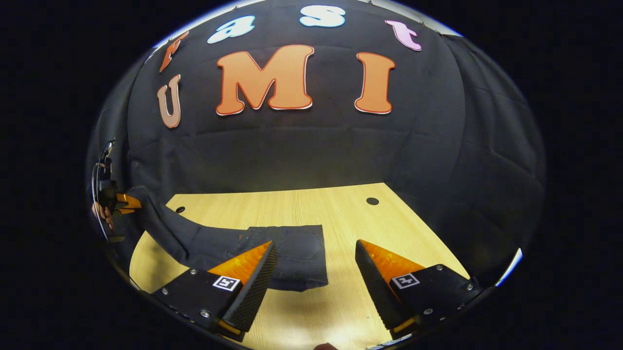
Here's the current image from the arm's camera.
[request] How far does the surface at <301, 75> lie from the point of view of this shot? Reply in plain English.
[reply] Looks like 16.8in.
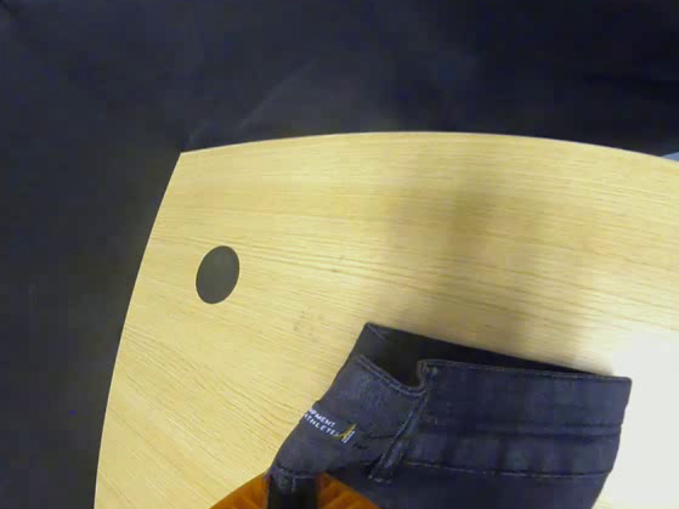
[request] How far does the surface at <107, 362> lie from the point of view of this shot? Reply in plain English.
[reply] Looks like 15.7in.
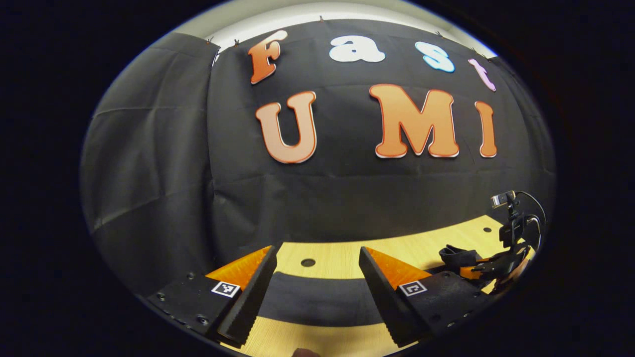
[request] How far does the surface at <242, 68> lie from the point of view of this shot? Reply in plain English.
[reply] Looks like 21.5in.
